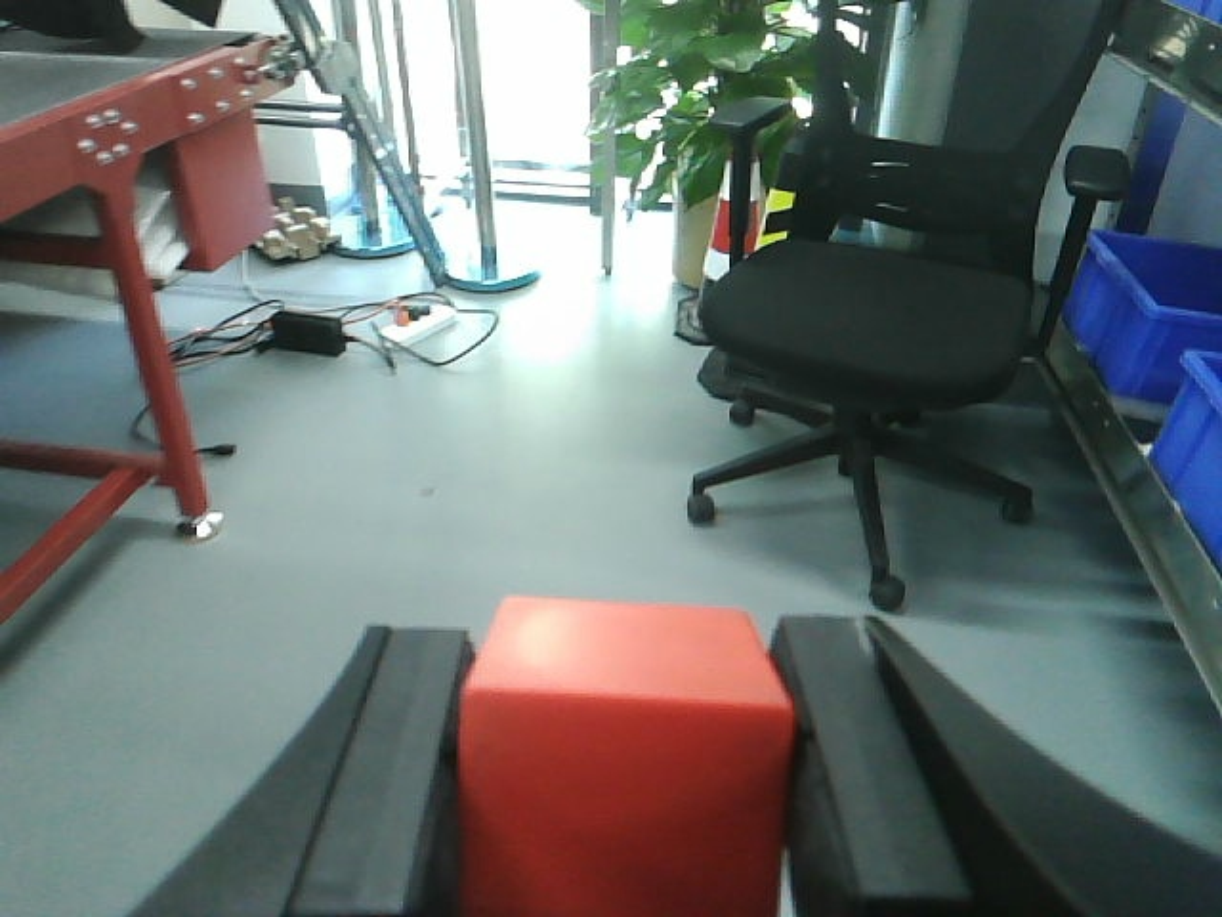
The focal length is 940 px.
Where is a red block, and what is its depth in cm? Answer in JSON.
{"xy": [625, 730], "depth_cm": 8.6}
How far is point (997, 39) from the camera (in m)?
1.523
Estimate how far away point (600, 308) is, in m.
2.492
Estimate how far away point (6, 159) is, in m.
1.171
